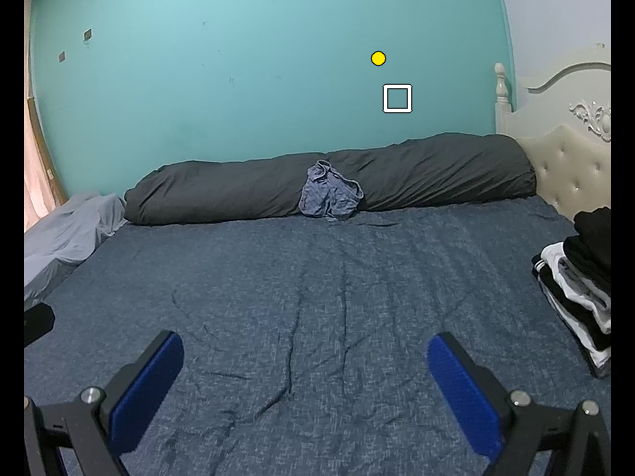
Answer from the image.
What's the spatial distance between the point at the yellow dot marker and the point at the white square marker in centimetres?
20.2cm.
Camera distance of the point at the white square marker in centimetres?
116.6cm.
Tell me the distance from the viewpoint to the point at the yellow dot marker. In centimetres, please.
108.9cm.
